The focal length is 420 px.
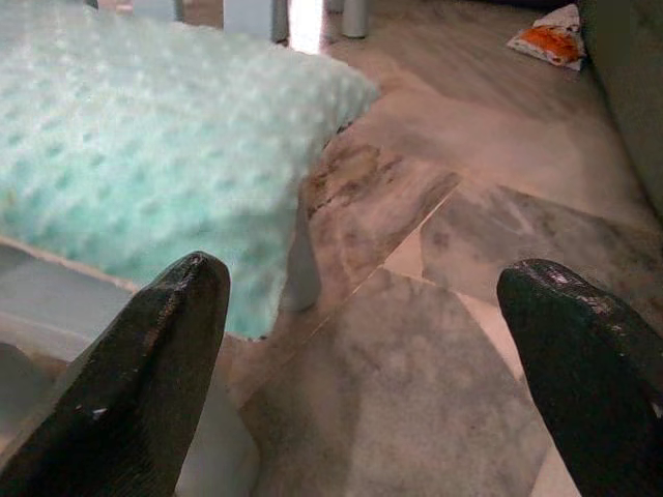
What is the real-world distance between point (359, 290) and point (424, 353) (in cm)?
13.6

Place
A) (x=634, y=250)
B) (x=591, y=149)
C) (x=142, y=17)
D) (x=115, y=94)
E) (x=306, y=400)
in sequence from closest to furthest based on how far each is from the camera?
(x=115, y=94), (x=142, y=17), (x=306, y=400), (x=634, y=250), (x=591, y=149)

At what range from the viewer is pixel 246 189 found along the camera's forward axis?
8.63 inches

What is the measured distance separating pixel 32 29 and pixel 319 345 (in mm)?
449

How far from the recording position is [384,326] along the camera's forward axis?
0.603m

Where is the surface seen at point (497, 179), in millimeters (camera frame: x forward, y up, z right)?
(844, 137, 322)

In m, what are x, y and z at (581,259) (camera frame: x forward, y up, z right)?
(0.721, -0.019, 0.418)

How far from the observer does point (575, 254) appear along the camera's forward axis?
2.386ft

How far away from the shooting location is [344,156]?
0.868 metres

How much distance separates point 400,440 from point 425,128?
0.680 m

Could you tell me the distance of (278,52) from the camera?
32.0cm

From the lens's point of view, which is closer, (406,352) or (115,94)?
(115,94)

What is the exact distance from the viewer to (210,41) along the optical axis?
1.032 ft

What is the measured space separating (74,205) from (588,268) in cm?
74.5

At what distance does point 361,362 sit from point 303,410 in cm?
9.8

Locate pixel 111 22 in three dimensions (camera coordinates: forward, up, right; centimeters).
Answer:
(32.0, 17.4, -17.4)

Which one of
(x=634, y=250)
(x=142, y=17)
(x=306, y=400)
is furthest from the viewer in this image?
(x=634, y=250)

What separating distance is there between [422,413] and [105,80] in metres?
0.472

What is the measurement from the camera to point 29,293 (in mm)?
245

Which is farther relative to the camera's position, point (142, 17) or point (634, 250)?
point (634, 250)

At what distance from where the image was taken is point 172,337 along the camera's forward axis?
0.068 meters

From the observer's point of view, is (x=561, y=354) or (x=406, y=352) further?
(x=406, y=352)

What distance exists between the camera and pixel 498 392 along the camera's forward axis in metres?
0.538
